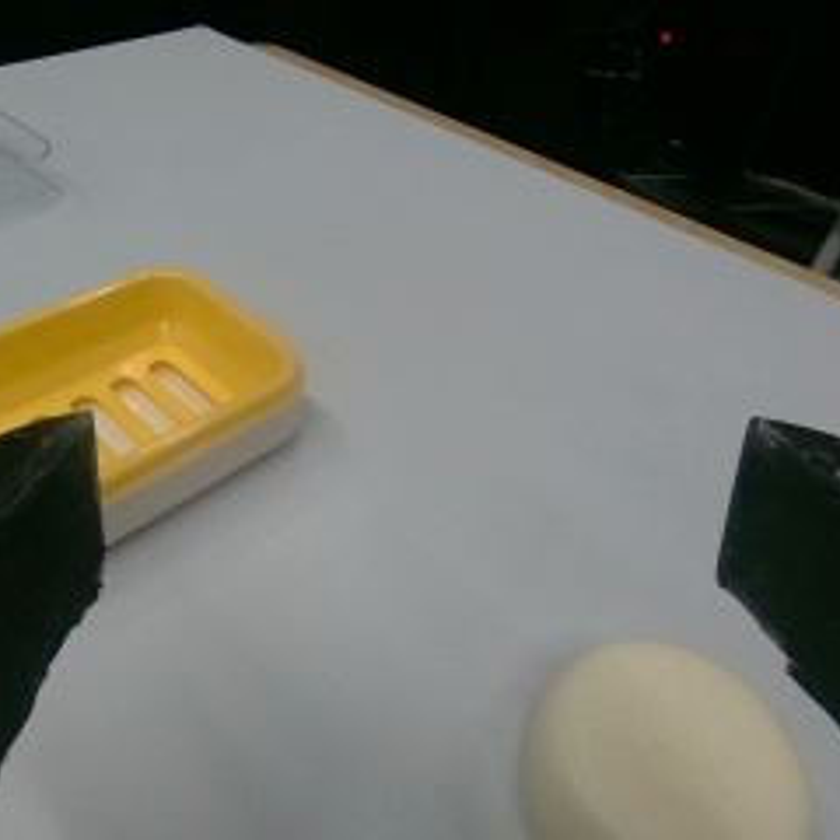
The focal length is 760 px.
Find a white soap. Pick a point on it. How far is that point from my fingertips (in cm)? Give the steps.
Where the fingertips would meet: at (394, 463), depth ≈ 11.2 cm
White soap: at (659, 757), depth ≈ 17.9 cm
Ahead = object depth − fingertip depth = 17.9 − 11.2 = 6.7 cm
Right of the fingertips ≈ 6.8 cm
Down from the fingertips ≈ 7.3 cm
Total distance = √(ahead² + right² + down²) = √(6.7² + 6.8² + 7.3²) = 12.0 cm
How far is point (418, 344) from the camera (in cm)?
35.5
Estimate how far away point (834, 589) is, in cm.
7.3
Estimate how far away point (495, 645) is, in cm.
24.1
